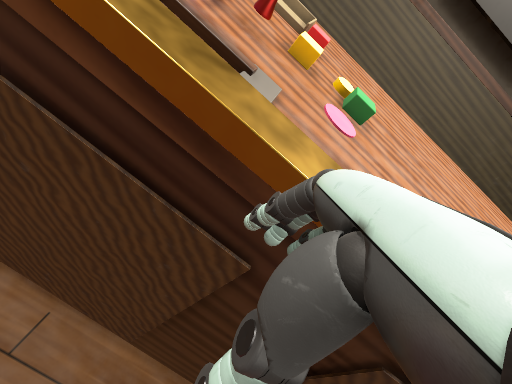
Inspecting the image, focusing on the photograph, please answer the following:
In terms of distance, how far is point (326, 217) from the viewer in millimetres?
99

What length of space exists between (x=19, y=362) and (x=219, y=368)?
100.5 centimetres

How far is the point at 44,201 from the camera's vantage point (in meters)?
0.480

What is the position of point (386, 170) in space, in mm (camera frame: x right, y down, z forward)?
(249, -41, 507)

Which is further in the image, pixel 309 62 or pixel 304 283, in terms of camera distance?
pixel 309 62

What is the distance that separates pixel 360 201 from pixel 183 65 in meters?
0.197

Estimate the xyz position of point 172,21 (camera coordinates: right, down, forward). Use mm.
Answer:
(-78, -160, 249)

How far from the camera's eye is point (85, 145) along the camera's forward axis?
359 mm

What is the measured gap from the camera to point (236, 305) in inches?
20.25

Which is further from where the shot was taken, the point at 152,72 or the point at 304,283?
the point at 152,72

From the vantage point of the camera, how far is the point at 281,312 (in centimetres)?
7.9

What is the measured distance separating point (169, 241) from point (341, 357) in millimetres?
390

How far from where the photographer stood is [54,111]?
0.361 meters

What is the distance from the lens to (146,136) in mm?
337

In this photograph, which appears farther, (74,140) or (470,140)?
(470,140)

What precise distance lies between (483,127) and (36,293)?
277.9cm

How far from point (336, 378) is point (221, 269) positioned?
342mm

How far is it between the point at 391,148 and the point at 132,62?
0.575m

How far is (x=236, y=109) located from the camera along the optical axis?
23.2 cm

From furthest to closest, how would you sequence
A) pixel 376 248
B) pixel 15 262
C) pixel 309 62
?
pixel 15 262 → pixel 309 62 → pixel 376 248

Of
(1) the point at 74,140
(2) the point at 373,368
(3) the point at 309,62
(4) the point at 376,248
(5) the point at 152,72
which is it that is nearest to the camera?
(4) the point at 376,248

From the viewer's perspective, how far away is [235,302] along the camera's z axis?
0.509 m

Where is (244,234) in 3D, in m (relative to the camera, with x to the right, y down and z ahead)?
(-0.017, 0.062, 0.387)
